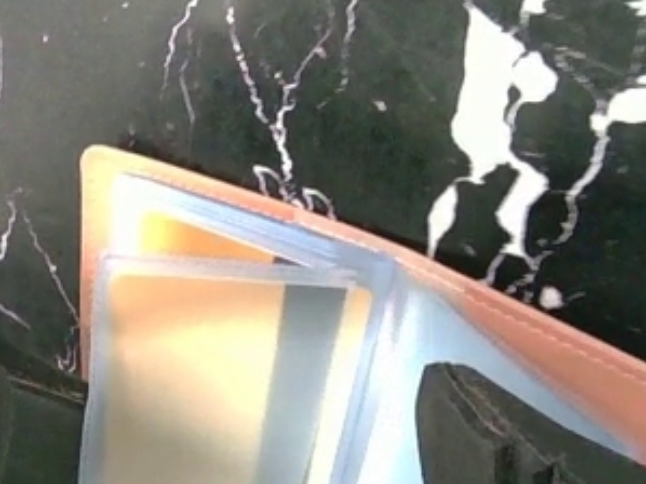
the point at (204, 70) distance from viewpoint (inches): 7.5
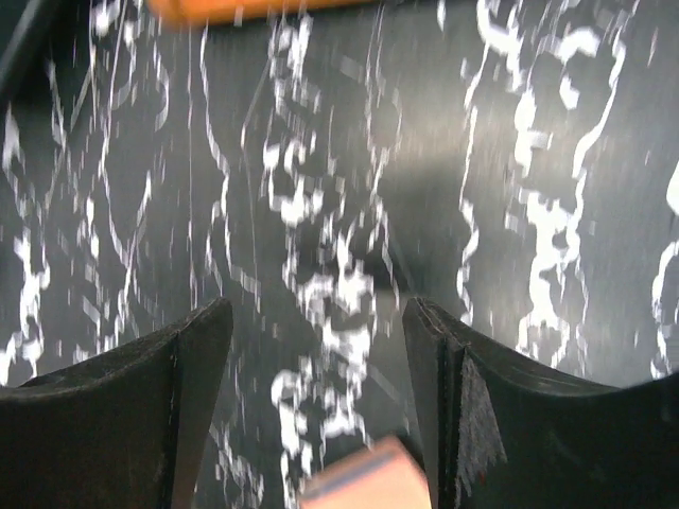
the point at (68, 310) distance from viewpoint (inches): 10.8
